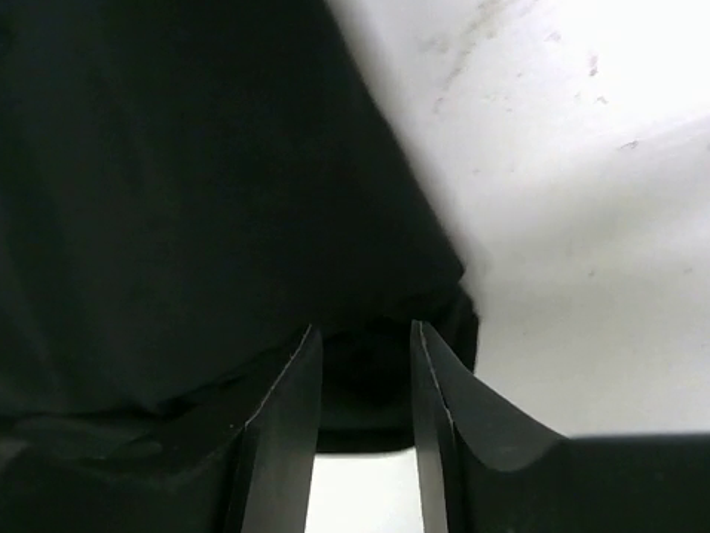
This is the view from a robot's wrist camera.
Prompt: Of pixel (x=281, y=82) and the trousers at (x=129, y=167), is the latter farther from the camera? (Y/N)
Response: Y

